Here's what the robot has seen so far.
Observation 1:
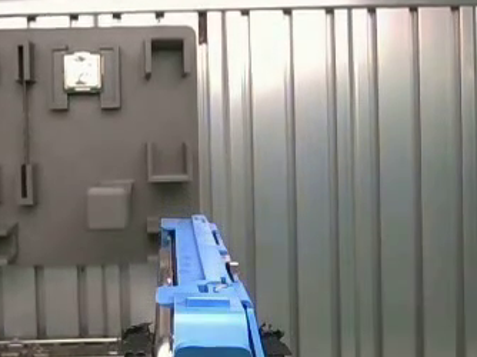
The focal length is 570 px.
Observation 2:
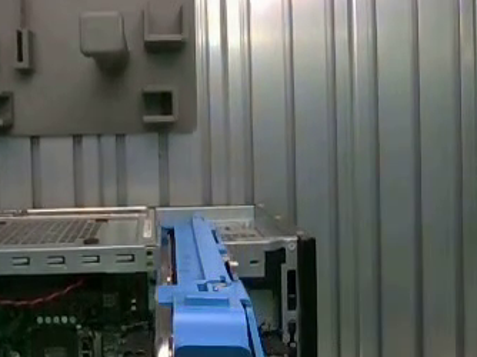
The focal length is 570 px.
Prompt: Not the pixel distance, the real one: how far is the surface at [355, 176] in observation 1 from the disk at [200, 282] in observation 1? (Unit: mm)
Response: ~403 mm

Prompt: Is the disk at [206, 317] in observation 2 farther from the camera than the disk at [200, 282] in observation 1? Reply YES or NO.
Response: NO

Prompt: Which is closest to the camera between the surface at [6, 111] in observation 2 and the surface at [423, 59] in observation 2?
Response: the surface at [6, 111] in observation 2

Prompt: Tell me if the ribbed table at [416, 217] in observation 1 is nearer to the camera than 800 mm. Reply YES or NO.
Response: YES

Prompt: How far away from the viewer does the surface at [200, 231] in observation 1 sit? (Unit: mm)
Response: ~227 mm

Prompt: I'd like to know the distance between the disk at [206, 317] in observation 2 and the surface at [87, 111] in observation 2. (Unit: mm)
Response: ~399 mm

